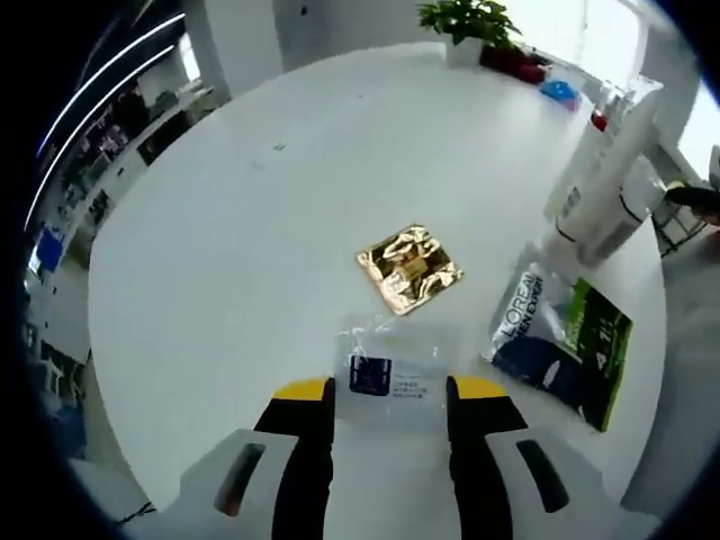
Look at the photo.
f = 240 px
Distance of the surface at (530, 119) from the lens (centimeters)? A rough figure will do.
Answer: ~33 cm
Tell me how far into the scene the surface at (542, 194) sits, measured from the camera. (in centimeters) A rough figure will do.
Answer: ~22 cm
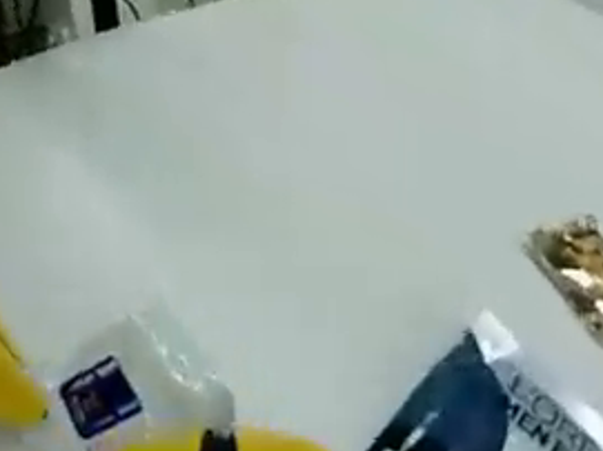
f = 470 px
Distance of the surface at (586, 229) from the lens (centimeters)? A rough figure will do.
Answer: ~21 cm
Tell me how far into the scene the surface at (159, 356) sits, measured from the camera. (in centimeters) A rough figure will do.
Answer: ~14 cm
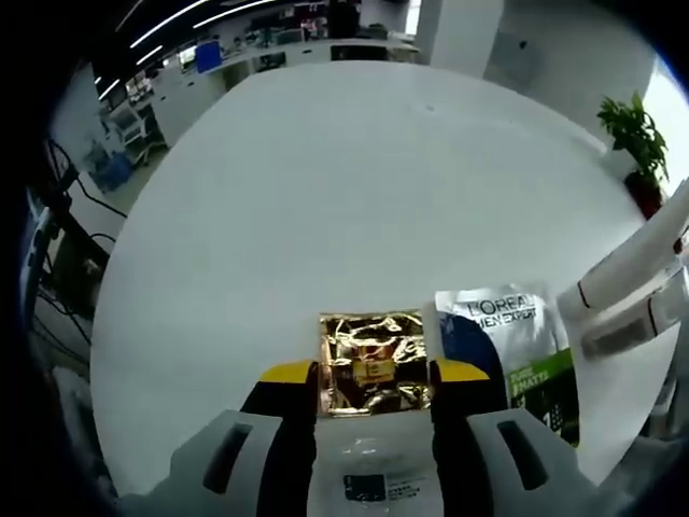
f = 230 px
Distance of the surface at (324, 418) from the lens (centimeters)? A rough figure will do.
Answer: ~11 cm
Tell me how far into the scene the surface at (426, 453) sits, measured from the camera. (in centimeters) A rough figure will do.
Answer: ~10 cm
